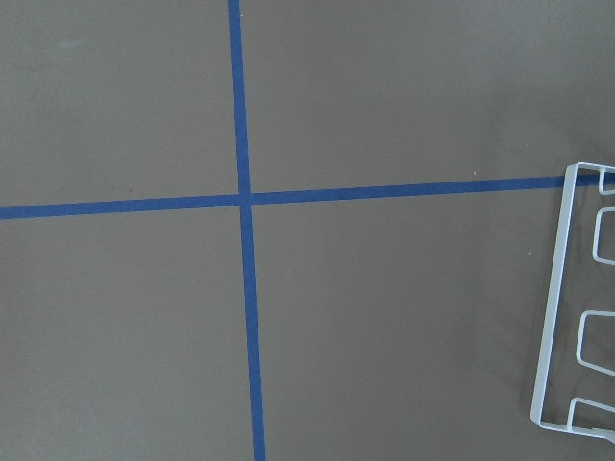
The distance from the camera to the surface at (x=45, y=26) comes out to thirty-eight centimetres.
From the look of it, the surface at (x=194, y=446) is thirty-eight centimetres from the camera.
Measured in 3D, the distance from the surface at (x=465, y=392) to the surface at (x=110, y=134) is thirty-eight centimetres.
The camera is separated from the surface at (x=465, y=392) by thirty-nine centimetres.
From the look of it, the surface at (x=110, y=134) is thirty-eight centimetres from the camera.
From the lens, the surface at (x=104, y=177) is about thirty-eight centimetres away.
